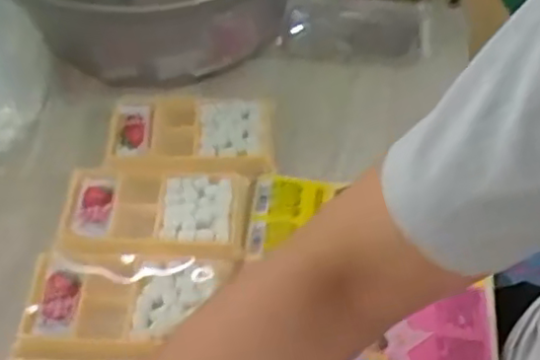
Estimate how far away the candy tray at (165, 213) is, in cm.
47.3
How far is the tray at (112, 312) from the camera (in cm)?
43.0
